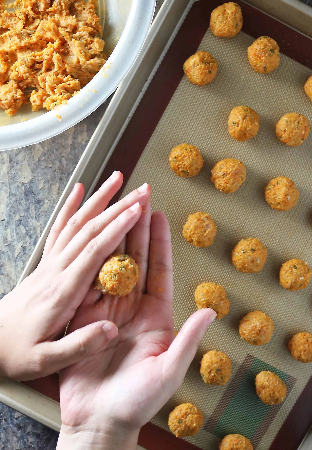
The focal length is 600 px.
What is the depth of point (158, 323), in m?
0.472
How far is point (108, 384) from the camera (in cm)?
43.8
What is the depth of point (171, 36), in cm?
55.9
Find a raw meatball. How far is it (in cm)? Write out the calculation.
Location: (117, 275)
Endpoints: (102, 292), (132, 259)
Apparent span = √((132 − 102)² + (292 − 259)²) = 45 px
Actual span ≈ 3.4 cm
Distance = focal length × actual span ÷ apparent span = 600 × 3.4 ÷ 45 = 45.3 cm
